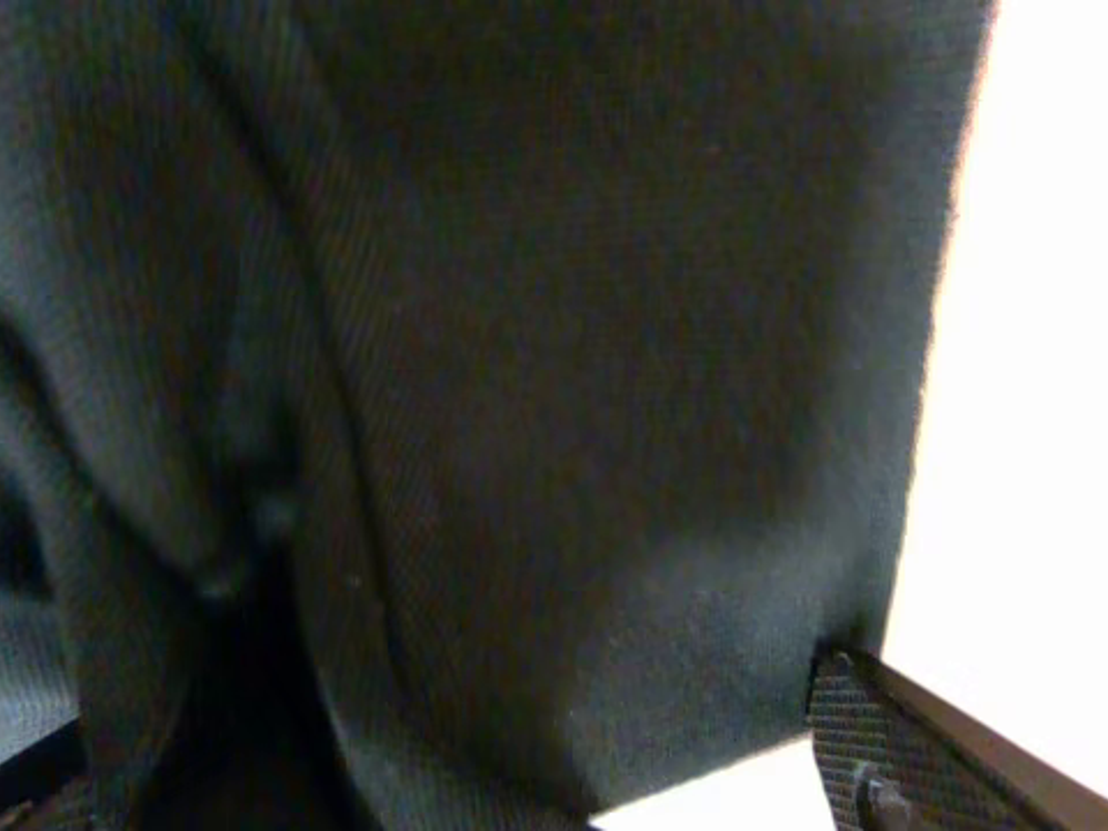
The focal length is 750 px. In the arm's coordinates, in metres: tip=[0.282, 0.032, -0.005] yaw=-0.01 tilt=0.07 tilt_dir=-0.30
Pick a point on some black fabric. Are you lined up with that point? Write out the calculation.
Black fabric: pixel (363, 315)
Where the gripper would land: (527, 686)
Error right in the image ≈ -0.016 m
Error up in the image ≈ 0.049 m
Image right, in the arm's axes = (cos(yaw), sin(yaw)) = (cos(-0.01), sin(-0.01)) = (1.000, -0.010)
Image up, in the arm's axes = (-sin(yaw), cos(yaw)) = (0.010, 1.000)
Move = error right × image right + error up × image up = -0.016 × (1.000, -0.010) + 0.049 × (0.010, 1.000) = (-0.016, 0.049) m
New position = tip + move = (0.282, 0.032) + (-0.016, 0.049) = (0.266, 0.081) m
Distance to move = √((-0.016)² + 0.049²) = 0.052 m
Lined up (within 0.02 m)? 0.052 ≥ 0.02, so no
